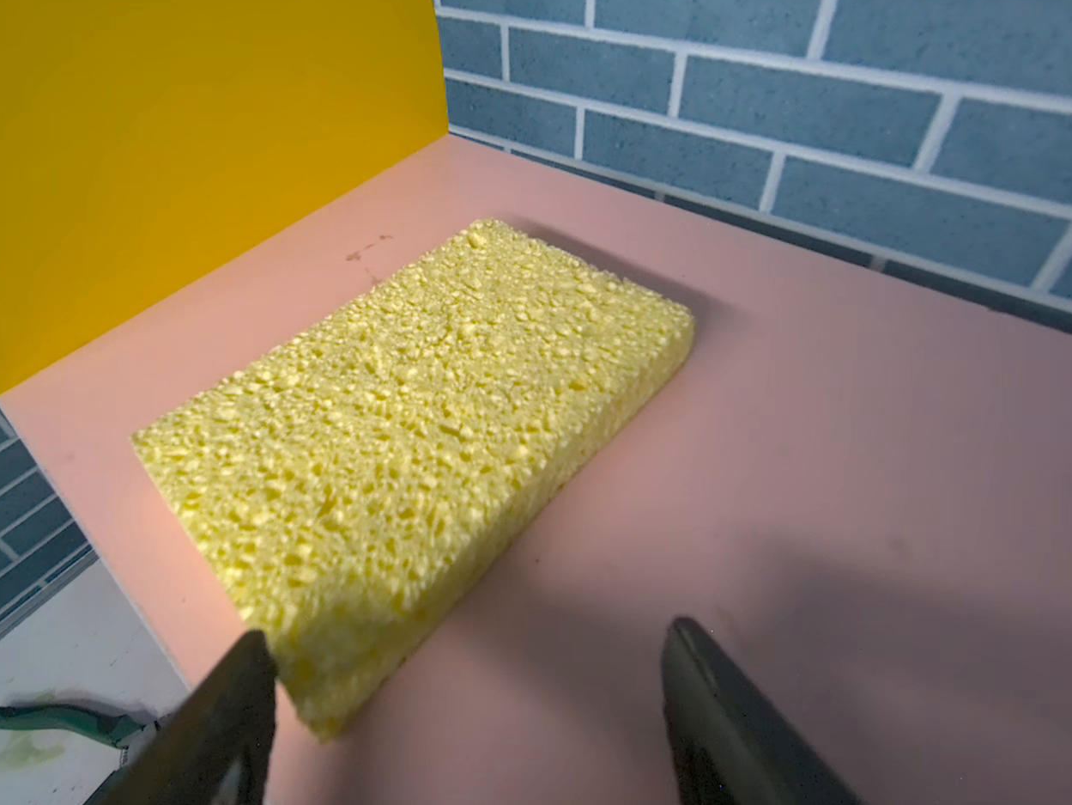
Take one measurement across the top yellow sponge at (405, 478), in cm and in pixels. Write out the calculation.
True size: about 12.2 cm
Edge pixels: (226, 590), (682, 306)
Size in pixels = sqrt((682 - 226)^2 + (590 - 306)^2) = 537 px
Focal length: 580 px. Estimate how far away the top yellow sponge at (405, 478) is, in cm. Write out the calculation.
Depth = focal length * true size / size in pixels = 580 * 12.2 / 537 = 13.2 cm
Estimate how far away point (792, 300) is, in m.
0.177
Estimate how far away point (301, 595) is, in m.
0.105
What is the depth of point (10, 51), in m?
0.146
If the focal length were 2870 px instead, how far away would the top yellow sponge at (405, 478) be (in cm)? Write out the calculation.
Depth = focal length * true size / size in pixels = 2870 * 12.2 / 537 = 65.2 cm
